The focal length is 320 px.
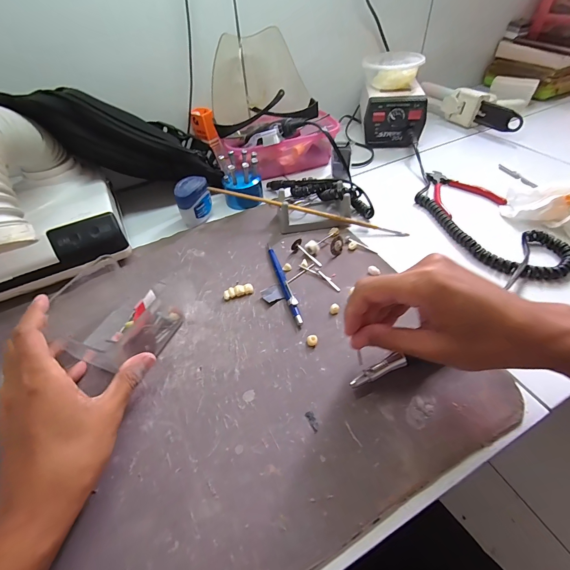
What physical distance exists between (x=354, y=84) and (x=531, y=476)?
1.057m

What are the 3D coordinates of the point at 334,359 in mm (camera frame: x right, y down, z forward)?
(47, 70, 302)

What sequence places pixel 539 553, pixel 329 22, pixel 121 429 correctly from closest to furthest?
1. pixel 121 429
2. pixel 329 22
3. pixel 539 553

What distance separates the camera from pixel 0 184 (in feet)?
0.920

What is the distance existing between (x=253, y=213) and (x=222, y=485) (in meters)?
0.347

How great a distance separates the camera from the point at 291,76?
1.716ft

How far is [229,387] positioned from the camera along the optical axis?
0.952 feet

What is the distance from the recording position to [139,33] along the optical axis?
0.462 m

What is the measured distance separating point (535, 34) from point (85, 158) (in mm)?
1017

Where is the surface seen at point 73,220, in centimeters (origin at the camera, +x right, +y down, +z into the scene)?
(-24.4, -7.4, 37.3)

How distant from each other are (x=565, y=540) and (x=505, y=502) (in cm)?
13.2

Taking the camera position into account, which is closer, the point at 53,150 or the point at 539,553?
the point at 53,150

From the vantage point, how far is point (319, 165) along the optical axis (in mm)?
554

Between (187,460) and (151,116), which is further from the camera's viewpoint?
(151,116)

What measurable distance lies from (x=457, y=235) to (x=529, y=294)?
10.3 centimetres

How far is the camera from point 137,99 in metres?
0.511

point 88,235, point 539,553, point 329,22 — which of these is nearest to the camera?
point 88,235

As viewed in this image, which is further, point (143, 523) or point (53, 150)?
point (53, 150)

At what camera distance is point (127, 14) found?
0.448 m

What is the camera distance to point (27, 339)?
237mm

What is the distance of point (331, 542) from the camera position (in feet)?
0.692

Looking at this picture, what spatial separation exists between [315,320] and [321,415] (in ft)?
0.320

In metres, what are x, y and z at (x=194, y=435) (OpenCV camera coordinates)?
(-0.074, 0.122, 0.263)
